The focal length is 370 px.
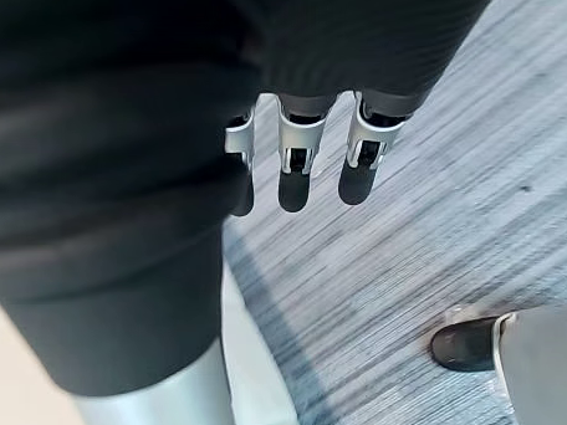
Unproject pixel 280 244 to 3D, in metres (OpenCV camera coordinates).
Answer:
(-0.006, 0.058, 0.675)

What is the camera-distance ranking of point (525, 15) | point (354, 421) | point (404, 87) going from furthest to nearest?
point (525, 15)
point (354, 421)
point (404, 87)

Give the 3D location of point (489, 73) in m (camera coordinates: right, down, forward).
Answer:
(0.324, -0.217, 0.630)

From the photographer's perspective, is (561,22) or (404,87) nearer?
(404,87)

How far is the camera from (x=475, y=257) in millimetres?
550

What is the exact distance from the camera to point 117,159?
0.05 meters

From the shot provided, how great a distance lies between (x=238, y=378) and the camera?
45.9 cm

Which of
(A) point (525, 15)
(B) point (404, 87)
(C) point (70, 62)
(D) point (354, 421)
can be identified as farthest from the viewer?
(A) point (525, 15)

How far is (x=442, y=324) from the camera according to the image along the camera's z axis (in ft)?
1.77

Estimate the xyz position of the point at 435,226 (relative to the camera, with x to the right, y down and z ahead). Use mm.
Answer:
(230, 23, 583)

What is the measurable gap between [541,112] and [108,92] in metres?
0.68

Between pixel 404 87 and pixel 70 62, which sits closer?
pixel 70 62

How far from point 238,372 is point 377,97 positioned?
1.438 feet

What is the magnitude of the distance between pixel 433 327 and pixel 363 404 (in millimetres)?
152

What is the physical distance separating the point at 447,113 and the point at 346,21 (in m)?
0.63

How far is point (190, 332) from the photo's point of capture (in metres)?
0.06

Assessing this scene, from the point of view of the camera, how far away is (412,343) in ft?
1.79

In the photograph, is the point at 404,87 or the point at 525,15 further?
the point at 525,15

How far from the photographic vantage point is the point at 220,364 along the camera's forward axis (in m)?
0.07

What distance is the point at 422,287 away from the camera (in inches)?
22.16

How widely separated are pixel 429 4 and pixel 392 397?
570 mm

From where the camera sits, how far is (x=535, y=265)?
0.52 m

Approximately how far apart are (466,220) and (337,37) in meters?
0.56
